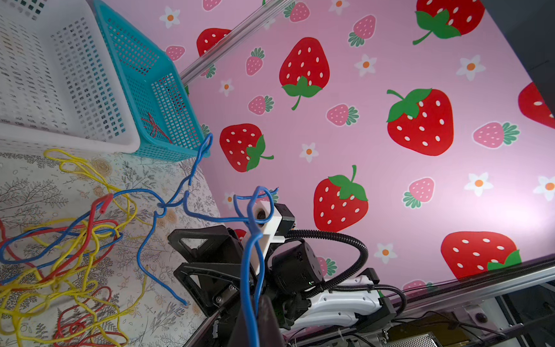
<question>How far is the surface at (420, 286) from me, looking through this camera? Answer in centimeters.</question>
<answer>approximately 68.8 cm</answer>
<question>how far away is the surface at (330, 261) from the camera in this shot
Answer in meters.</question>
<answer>approximately 0.742 m</answer>
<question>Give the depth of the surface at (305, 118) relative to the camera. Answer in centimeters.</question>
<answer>approximately 75.9 cm</answer>
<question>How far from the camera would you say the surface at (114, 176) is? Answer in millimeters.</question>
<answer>approximately 421 mm</answer>
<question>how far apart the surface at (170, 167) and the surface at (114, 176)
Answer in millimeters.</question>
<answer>approximately 189 mm</answer>
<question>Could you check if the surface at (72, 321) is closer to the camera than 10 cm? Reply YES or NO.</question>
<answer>NO</answer>
